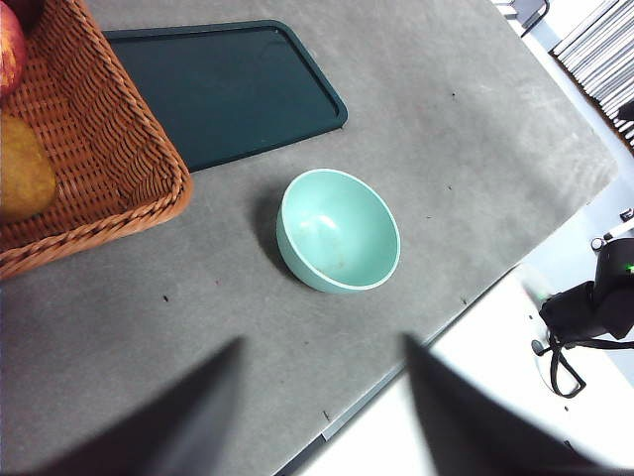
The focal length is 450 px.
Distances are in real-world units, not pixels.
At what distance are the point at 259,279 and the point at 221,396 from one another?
11.88 inches

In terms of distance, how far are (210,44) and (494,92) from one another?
1.665ft

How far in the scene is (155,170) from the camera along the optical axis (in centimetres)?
33.9

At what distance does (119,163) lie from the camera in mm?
356

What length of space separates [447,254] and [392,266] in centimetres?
16.3

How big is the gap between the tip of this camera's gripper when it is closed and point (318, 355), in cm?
27.6

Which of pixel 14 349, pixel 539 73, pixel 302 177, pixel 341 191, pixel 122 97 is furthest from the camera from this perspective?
pixel 539 73

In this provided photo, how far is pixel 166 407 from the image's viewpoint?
8.7 cm

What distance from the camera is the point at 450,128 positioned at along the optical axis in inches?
25.99

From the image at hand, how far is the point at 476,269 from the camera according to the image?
54.3 cm

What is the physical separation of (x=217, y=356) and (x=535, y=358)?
1.209ft

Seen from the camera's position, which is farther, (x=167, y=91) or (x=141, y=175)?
(x=167, y=91)

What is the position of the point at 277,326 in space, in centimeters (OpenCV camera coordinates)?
(-4.0, 7.5, 38.4)

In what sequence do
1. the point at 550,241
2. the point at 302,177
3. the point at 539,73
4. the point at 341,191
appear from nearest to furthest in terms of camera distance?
the point at 302,177
the point at 341,191
the point at 550,241
the point at 539,73

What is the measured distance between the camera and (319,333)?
1.314 feet

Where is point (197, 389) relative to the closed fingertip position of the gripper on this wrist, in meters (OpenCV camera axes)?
(-0.027, 0.001, -0.032)

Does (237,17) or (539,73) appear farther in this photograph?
(539,73)

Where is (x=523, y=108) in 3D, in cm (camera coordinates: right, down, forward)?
(35.5, -23.2, 80.8)

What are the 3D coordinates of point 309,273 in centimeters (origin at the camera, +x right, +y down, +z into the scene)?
(-1.2, 2.8, 36.4)

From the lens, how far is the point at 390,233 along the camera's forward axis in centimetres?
42.4

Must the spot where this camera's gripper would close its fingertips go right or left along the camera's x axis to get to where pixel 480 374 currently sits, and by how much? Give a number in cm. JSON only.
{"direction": "right", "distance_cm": 16.1}

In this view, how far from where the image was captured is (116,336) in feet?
1.050

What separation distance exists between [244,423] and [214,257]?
5.34 inches

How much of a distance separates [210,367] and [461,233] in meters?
0.353

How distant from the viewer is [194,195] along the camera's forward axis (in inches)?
15.89

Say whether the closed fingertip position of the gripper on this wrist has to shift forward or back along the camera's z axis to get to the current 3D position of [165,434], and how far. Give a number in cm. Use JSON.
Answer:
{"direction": "back", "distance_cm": 4.7}
